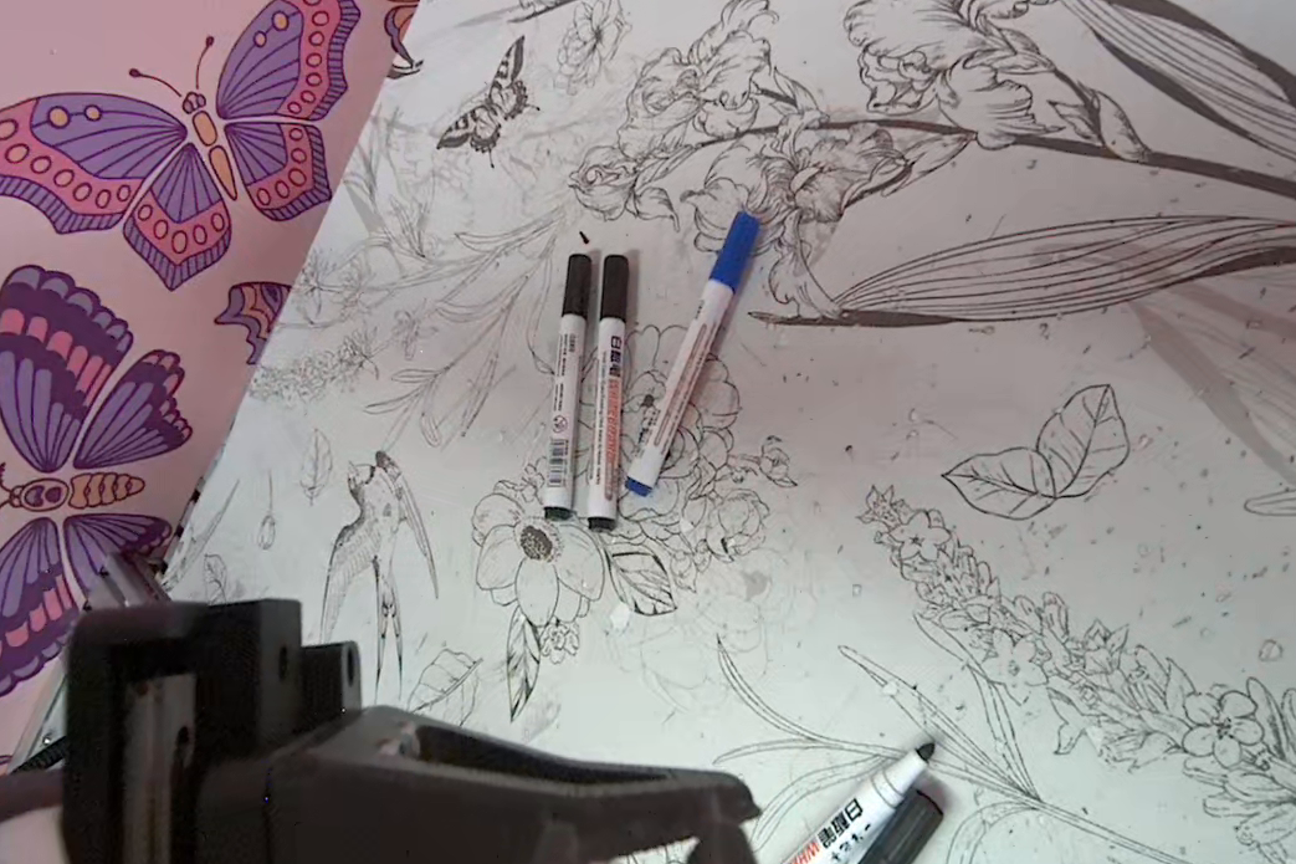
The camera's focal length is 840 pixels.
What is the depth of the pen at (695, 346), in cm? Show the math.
True size ≈ 13.6 cm
Edges: (635, 492), (751, 216)
Size in the image = √((751 − 635)² + (492 − 216)²) = 299 px
Distance from the camera = focal length × true size / size in the image = 840 × 13.6 / 299 = 38.2 cm
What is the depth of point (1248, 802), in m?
0.255
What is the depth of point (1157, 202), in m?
0.314
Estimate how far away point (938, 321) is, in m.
0.349
